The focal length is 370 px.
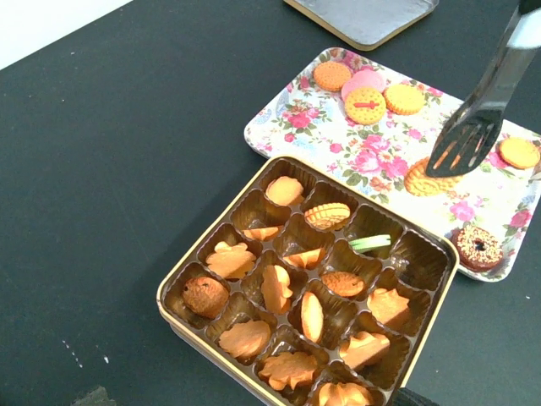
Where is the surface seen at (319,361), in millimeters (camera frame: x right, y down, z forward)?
(36, 116, 271)

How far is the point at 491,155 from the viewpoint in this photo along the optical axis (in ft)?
1.405

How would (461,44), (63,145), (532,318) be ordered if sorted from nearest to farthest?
1. (532,318)
2. (63,145)
3. (461,44)

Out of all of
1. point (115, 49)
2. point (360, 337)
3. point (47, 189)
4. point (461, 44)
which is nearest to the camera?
point (360, 337)

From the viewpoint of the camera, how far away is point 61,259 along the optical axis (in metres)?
0.336

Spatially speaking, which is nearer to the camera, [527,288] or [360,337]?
[360,337]

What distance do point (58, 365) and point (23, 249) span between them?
12.1cm

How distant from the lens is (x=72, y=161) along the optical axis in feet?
1.303

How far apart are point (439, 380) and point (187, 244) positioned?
9.68 inches

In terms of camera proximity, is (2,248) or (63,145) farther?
(63,145)

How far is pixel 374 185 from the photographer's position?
1.306 feet

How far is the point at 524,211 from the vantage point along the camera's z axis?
15.04 inches

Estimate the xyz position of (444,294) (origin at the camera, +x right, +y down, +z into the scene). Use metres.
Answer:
(0.130, 0.069, 0.282)

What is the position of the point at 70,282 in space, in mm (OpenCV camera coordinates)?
(-184, 72, 326)

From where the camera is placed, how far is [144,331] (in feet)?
1.009

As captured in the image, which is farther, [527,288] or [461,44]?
[461,44]

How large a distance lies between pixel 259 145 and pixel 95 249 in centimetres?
20.3

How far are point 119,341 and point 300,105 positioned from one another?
32.6 cm

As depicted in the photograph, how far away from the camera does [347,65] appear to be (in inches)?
19.78

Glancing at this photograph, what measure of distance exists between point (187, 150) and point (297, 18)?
297mm

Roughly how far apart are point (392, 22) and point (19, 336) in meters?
0.609

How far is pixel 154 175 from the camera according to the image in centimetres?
39.3

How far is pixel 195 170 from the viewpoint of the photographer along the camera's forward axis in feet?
1.308
